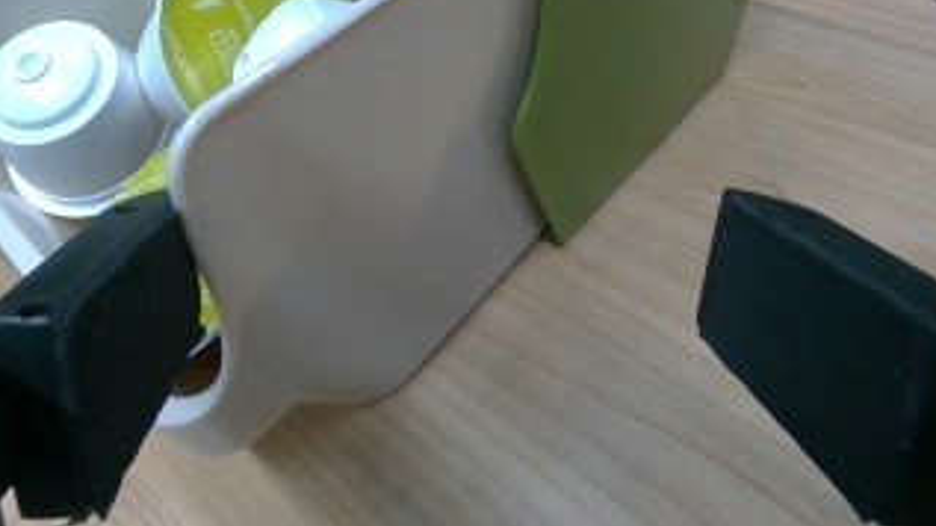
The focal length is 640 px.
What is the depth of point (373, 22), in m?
0.09
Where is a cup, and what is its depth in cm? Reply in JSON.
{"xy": [72, 122], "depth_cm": 15.7}
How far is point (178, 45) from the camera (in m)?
0.15
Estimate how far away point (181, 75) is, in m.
0.15
